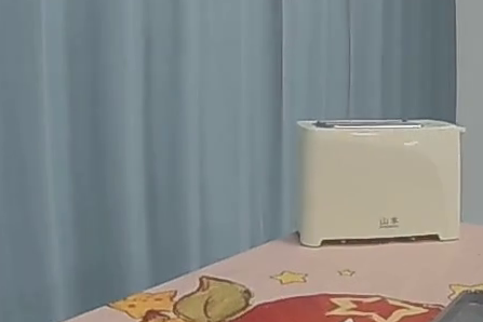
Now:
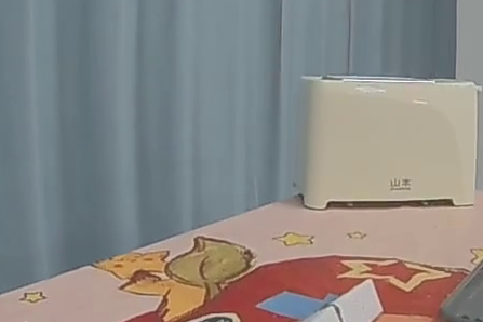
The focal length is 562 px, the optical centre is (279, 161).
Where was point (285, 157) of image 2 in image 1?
[287, 188]
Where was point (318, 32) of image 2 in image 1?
[318, 66]
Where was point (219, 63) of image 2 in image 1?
[223, 97]
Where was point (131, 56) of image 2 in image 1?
[138, 95]
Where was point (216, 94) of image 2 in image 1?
[220, 127]
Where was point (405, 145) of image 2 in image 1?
[393, 185]
